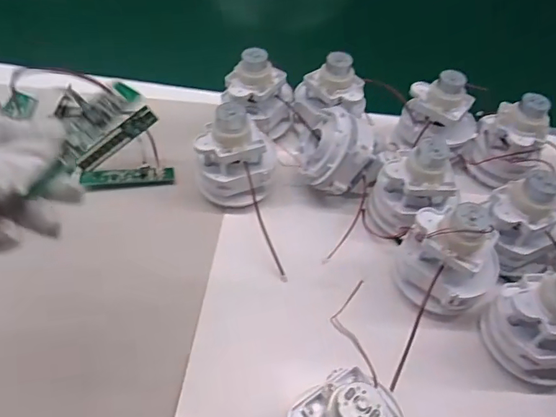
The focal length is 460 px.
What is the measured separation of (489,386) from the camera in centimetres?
33.4

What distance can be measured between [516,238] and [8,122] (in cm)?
35.5

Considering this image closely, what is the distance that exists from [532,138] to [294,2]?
1.718 metres

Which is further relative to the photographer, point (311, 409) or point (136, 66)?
point (136, 66)

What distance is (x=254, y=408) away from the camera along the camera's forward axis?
323mm

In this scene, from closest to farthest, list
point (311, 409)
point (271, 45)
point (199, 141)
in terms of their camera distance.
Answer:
point (311, 409)
point (199, 141)
point (271, 45)

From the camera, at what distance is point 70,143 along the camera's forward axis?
238 mm

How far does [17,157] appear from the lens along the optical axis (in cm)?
22.6

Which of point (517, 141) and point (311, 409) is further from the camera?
point (517, 141)

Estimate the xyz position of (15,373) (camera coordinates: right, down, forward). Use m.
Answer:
(-0.167, 0.105, 0.295)

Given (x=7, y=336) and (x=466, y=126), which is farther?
(x=466, y=126)

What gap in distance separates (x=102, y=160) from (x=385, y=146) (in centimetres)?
25.6

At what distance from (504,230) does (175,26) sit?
1.598 m

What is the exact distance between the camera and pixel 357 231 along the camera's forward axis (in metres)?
0.414

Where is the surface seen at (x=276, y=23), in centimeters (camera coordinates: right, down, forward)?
(-0.7, -80.5, 201.5)

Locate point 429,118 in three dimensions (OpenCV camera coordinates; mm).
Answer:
(142, -85, 435)

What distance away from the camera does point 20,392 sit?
0.293 metres

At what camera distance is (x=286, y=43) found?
2.063m

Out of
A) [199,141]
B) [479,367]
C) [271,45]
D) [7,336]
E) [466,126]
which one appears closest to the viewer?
[7,336]

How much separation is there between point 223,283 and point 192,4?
159.6 cm

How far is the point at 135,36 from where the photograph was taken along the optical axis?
1599mm

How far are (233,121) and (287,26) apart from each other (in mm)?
1789

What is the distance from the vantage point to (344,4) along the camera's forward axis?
72.44 inches
